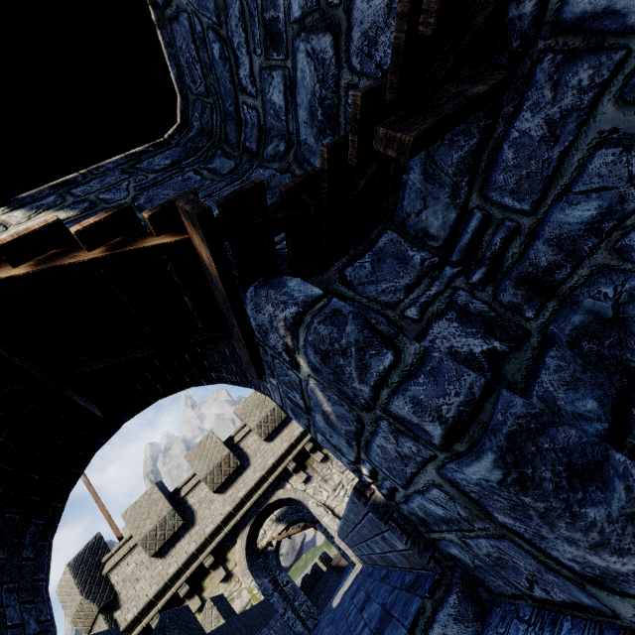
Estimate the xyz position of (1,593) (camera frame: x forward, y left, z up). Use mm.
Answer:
(2619, 2607, -2279)

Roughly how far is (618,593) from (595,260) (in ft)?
5.99

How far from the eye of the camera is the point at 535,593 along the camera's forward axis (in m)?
2.10

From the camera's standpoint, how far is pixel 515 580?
2.19 metres

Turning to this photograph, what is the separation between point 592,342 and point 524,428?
1046 mm

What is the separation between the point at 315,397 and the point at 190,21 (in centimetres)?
397

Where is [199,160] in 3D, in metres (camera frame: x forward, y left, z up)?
(3.93, 1.46, 1.95)

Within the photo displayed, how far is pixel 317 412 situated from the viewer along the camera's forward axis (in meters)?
3.00

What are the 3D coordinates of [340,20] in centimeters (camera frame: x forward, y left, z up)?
(227, -17, 212)

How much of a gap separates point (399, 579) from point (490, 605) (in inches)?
64.9

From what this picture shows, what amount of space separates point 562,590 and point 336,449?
1988 mm

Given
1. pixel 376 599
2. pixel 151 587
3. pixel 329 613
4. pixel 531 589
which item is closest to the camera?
pixel 531 589

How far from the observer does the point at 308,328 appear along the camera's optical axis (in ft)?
6.88

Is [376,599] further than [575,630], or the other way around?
[376,599]

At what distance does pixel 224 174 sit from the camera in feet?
12.2

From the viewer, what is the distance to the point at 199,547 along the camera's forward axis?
10883 millimetres

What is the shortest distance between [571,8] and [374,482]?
3594mm

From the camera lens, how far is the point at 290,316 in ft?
7.11

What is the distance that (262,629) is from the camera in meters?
7.65

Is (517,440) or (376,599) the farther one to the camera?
(376,599)

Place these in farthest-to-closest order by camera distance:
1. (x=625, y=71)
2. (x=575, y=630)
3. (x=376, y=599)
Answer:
(x=376, y=599), (x=575, y=630), (x=625, y=71)

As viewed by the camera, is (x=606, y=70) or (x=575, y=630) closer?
(x=606, y=70)

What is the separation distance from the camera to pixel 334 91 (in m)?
2.64
